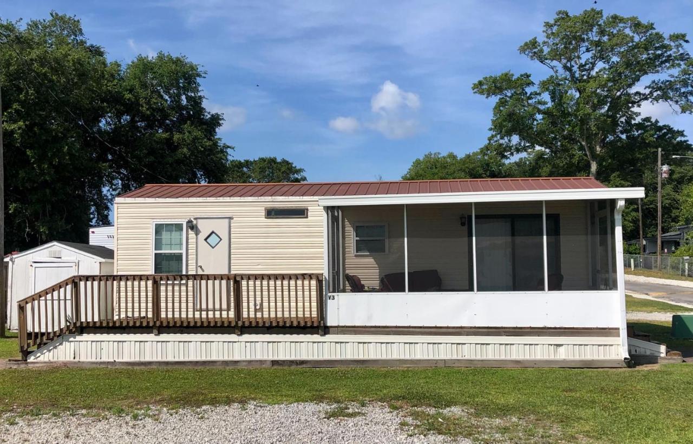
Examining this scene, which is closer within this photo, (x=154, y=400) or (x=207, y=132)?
(x=154, y=400)

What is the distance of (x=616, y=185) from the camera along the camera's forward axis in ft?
125

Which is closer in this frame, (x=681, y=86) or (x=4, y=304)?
(x=4, y=304)

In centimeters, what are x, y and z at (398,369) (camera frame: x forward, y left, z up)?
(759, -74, -210)

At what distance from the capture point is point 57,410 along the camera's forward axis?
5.73 metres

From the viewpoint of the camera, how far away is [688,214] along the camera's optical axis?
3011 cm

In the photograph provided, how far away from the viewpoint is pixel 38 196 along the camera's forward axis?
61.4ft

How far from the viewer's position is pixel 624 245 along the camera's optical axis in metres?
43.2

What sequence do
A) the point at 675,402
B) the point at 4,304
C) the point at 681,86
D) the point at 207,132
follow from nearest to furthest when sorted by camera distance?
the point at 675,402 → the point at 4,304 → the point at 207,132 → the point at 681,86

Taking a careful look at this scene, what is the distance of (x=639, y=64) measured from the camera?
3644cm

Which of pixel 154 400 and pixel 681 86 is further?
pixel 681 86

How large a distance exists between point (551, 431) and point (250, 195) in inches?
237

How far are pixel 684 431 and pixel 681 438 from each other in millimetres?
226

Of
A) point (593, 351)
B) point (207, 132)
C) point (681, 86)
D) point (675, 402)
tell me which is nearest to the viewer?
point (675, 402)

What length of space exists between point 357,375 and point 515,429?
2.81 meters

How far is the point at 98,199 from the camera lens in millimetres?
23047

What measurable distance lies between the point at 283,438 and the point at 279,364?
3.34 metres

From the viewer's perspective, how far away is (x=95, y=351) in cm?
829

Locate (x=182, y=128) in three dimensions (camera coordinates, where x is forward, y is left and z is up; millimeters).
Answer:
(23797, 7299, 4174)

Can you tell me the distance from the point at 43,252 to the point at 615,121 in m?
37.1

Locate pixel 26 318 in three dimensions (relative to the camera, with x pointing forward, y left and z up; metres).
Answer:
(8.15, 4.89, -1.48)

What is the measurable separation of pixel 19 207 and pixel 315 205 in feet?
48.3

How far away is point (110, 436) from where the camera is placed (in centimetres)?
485
